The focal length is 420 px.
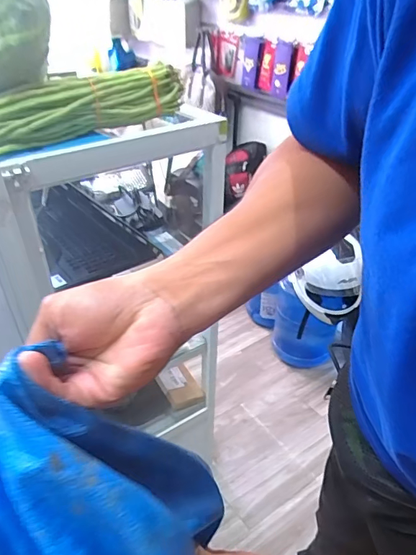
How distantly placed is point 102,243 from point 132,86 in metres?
0.308

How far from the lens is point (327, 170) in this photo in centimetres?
36.6

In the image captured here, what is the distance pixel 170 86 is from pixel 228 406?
45.38 inches

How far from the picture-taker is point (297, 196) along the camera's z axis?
1.158 ft

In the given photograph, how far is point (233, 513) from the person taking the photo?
121.7cm

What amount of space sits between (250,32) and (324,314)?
1195 millimetres

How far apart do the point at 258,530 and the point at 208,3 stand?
2.047 meters

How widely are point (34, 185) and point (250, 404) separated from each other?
120.4 cm

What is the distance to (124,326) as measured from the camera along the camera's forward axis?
0.891 ft

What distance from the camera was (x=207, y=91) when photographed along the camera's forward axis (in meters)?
1.963

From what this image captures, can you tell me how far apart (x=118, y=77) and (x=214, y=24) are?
1.568 m

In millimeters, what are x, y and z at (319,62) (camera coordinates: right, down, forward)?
(79, -150, 331)

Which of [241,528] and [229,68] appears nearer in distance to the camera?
[241,528]

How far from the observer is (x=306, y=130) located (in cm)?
35.9

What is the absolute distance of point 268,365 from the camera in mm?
1711

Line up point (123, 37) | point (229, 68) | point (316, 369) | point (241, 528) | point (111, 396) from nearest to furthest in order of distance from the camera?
point (111, 396), point (241, 528), point (316, 369), point (229, 68), point (123, 37)

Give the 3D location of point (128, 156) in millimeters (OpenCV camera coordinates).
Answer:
(-125, -184, 689)

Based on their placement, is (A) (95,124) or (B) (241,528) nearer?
(A) (95,124)

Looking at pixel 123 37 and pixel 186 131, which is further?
pixel 123 37

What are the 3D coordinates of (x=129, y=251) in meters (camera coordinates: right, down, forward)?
(-0.157, -0.046, 0.856)

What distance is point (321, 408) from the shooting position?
1554mm

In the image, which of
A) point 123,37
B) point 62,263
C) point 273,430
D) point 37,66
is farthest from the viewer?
point 123,37

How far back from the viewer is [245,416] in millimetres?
1526
